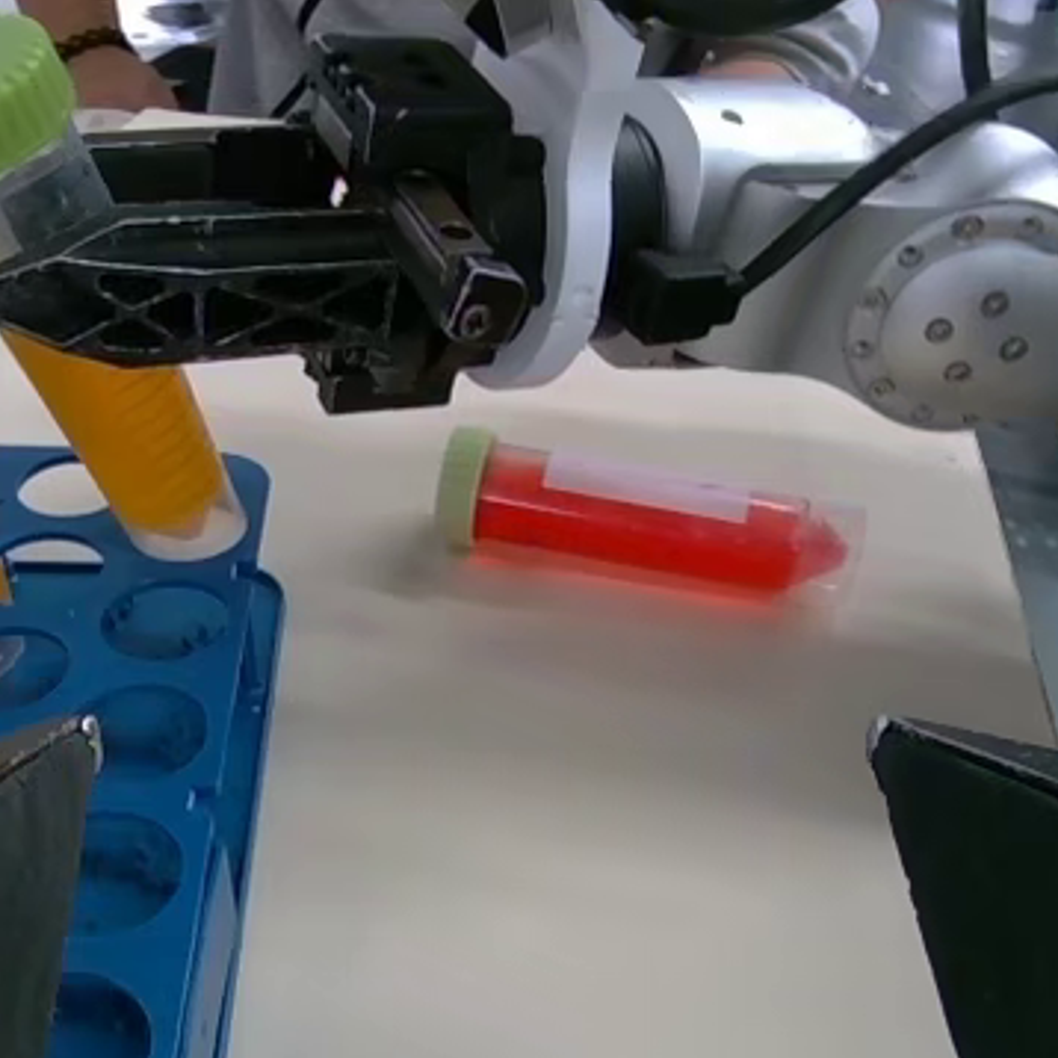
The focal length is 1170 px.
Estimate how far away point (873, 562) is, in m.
0.343
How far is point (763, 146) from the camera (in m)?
0.233
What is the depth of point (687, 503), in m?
0.318
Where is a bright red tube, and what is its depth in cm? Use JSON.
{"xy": [645, 521], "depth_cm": 31.9}
